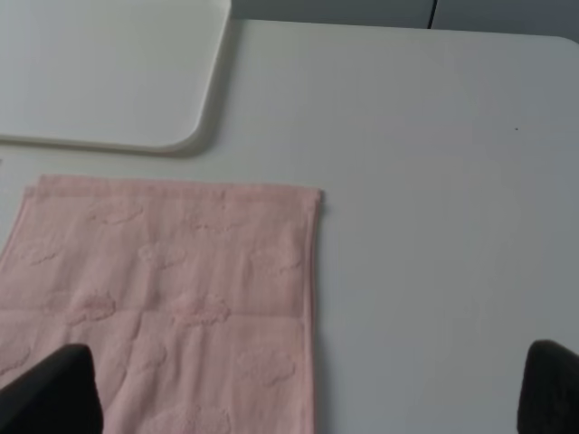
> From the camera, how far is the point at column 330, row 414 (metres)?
Around 0.363 metres
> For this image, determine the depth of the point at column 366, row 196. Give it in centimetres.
Around 47.2 centimetres
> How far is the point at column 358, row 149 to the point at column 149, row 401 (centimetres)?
Around 27.9 centimetres
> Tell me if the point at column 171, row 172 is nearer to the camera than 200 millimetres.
No
